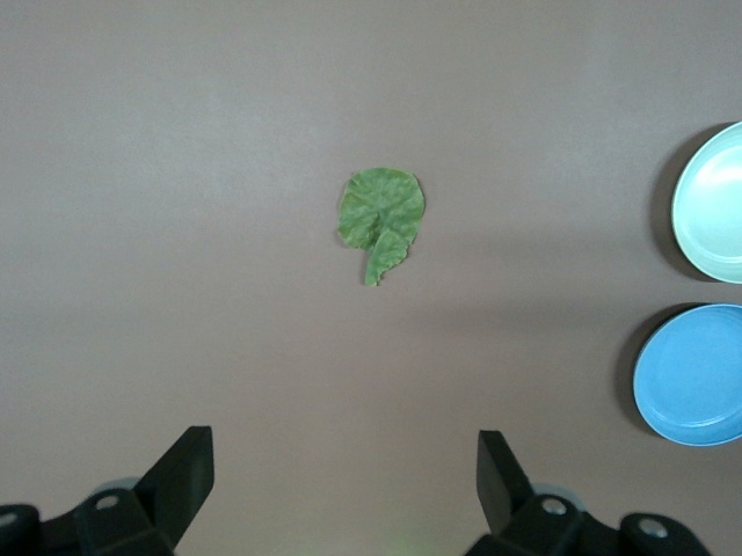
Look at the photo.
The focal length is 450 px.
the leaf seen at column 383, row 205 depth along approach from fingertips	0.41 m
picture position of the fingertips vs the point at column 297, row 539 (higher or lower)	higher
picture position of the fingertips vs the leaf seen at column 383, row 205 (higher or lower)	lower
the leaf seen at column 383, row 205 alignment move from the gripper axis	right: 0.02 m, then up: 0.12 m
